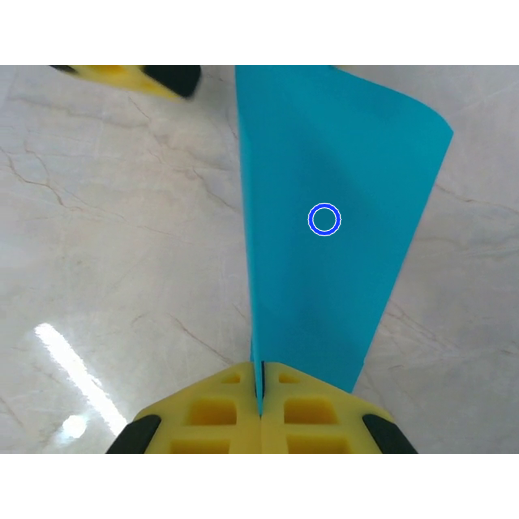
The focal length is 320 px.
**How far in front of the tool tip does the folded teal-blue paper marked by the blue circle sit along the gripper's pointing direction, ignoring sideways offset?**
About 4.8 cm.

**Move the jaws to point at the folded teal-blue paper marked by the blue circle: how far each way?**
2.5 cm to the right / 3.3 cm up.

